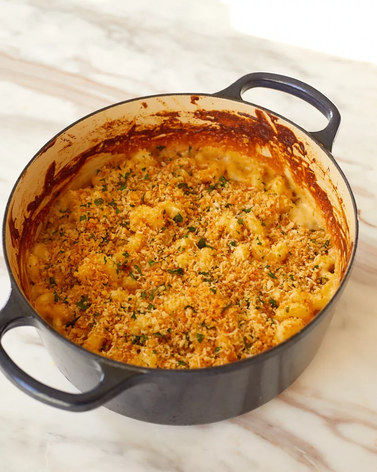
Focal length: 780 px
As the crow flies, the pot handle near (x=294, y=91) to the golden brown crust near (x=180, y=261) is 0.151 metres.
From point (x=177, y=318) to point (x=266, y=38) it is 0.372 metres.
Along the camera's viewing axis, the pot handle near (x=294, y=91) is 0.575 metres out.
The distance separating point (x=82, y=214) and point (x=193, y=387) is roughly 0.187 metres.
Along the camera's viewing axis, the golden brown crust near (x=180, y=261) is 0.560 metres out.
